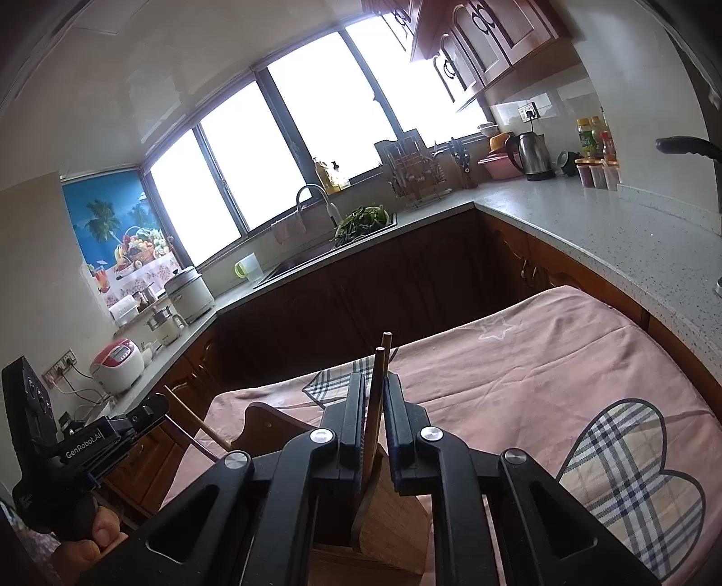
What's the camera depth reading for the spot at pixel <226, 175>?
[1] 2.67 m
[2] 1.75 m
[2]
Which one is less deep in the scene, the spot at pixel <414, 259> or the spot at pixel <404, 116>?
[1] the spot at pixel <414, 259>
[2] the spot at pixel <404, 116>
[1]
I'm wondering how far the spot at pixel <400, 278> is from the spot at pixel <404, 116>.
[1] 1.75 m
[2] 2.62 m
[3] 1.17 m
[3]
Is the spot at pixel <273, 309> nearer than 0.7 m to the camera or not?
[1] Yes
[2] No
[2]
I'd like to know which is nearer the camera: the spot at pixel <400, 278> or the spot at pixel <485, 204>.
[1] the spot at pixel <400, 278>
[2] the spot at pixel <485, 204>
[2]
